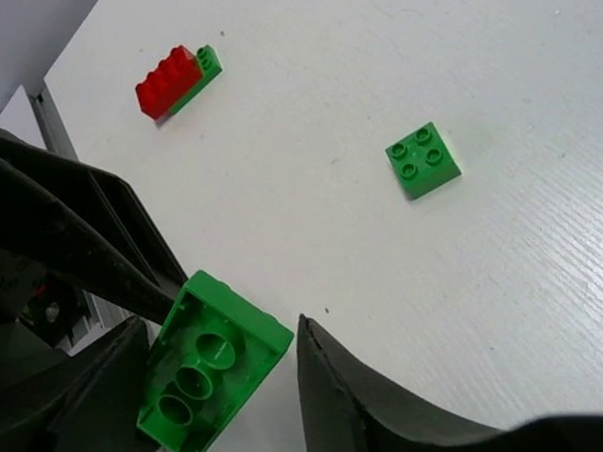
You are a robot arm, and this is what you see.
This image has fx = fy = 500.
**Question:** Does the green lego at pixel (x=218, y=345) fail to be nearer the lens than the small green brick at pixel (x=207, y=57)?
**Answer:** no

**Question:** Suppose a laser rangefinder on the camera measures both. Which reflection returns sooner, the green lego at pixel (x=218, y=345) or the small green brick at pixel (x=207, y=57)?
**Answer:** the green lego

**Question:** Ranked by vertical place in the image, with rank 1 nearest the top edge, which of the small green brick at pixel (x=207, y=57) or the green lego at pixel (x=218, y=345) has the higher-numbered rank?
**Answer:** the green lego

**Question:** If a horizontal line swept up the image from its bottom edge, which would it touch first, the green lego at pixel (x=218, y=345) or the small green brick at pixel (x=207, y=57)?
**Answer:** the green lego

